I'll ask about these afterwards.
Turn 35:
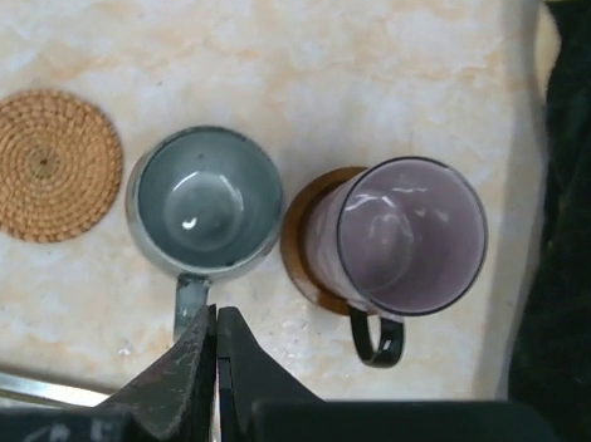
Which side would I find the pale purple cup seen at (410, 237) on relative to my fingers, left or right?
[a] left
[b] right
[b] right
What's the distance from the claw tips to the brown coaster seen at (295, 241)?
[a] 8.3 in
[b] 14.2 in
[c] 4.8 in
[a] 8.3 in
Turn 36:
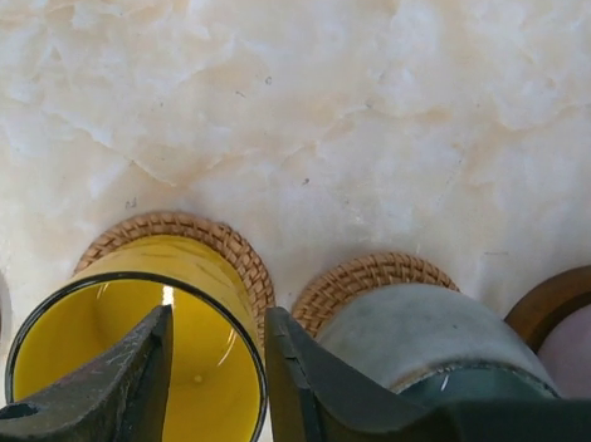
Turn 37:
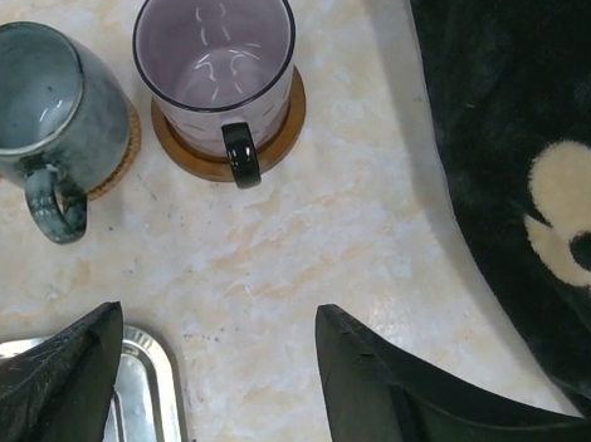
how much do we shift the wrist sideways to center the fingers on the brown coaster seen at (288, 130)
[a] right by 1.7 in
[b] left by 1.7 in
[a] right by 1.7 in
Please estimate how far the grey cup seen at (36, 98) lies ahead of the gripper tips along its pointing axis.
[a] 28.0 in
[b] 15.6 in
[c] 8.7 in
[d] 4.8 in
[c] 8.7 in
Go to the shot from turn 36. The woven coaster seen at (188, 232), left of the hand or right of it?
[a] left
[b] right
[a] left
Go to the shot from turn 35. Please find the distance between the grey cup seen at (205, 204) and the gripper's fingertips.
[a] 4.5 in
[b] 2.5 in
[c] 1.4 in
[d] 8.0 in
[d] 8.0 in
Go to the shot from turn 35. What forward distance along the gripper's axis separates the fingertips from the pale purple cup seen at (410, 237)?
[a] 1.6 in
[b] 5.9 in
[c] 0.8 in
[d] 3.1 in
[b] 5.9 in
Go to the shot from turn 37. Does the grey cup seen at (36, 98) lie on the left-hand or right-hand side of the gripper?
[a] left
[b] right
[a] left
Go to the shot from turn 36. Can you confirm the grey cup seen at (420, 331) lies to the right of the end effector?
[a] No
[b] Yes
[b] Yes
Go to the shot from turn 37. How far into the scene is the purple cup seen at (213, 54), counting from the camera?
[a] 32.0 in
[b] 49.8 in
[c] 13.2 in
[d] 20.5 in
[c] 13.2 in
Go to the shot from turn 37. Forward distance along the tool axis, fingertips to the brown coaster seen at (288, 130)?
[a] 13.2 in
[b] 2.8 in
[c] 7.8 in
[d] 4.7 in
[c] 7.8 in
